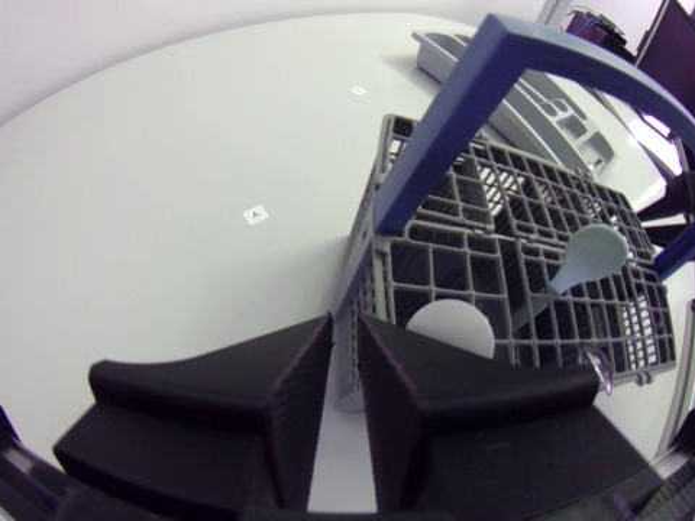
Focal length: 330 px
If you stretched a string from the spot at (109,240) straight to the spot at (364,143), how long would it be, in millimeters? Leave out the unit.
263
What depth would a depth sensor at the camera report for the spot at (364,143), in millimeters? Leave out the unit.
328
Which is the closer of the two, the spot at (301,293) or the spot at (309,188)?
spot at (301,293)
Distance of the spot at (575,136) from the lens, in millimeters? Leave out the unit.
449
